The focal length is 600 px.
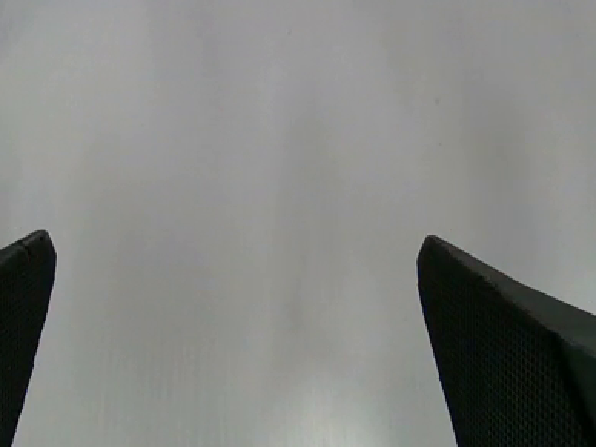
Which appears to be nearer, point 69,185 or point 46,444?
point 46,444

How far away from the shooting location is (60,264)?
394mm

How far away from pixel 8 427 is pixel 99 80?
34.2 cm

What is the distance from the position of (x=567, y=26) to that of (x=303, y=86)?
0.550 ft

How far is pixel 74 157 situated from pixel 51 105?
0.157 ft

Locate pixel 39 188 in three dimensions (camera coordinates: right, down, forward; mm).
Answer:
(-182, -25, 409)

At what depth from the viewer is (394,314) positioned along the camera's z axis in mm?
358

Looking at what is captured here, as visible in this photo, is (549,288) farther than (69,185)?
No

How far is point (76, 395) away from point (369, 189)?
0.22 meters

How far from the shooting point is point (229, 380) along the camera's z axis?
36.3cm

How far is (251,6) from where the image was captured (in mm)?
414

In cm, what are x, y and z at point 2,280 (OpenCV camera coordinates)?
(-5.9, 1.1, 11.7)

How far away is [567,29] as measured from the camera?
378 millimetres

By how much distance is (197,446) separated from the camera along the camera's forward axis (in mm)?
358

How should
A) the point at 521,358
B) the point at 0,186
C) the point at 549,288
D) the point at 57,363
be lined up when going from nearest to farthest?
the point at 521,358
the point at 549,288
the point at 57,363
the point at 0,186

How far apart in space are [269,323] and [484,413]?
0.842 ft

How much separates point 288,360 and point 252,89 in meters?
0.18

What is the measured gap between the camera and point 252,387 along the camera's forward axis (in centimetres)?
36.0

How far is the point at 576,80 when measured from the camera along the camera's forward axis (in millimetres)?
371

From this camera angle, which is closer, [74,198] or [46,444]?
[46,444]

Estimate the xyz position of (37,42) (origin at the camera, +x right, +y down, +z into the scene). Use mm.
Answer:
(-199, -139, 436)

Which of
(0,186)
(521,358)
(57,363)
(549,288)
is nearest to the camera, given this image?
(521,358)

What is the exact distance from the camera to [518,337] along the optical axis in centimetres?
10.2
